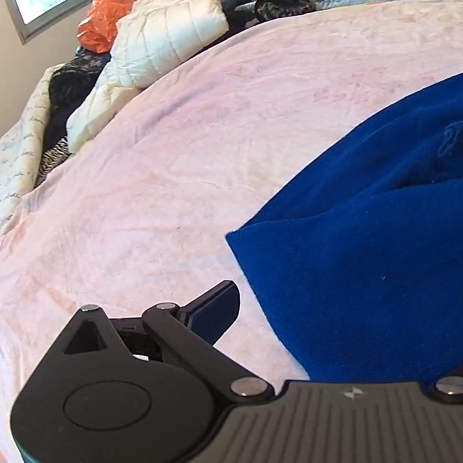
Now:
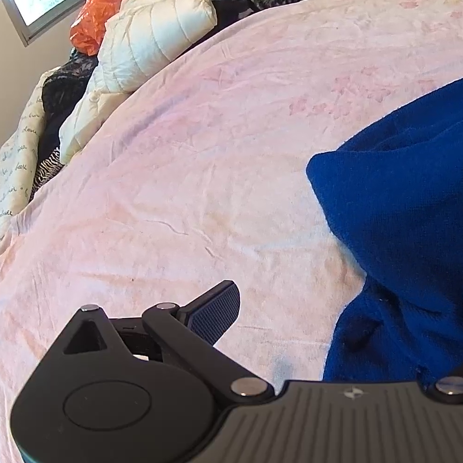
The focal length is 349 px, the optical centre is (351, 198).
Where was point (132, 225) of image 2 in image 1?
[172, 187]
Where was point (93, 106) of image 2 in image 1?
[106, 97]
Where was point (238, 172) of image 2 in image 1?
[275, 142]
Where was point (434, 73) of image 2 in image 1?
[433, 73]
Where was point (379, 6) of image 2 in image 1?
[380, 20]
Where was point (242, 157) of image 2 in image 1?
[277, 132]
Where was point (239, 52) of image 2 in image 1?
[256, 53]
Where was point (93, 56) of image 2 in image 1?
[103, 53]
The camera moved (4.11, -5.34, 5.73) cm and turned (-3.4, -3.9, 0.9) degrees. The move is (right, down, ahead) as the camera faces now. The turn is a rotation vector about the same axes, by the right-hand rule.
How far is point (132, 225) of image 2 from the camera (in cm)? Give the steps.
In image 1: (172, 187)
Lens distortion: too large to triangulate
Estimated depth ≈ 27.5 cm
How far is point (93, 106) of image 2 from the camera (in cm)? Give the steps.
In image 1: (106, 97)
Lens distortion: too large to triangulate
Estimated depth ≈ 54.3 cm
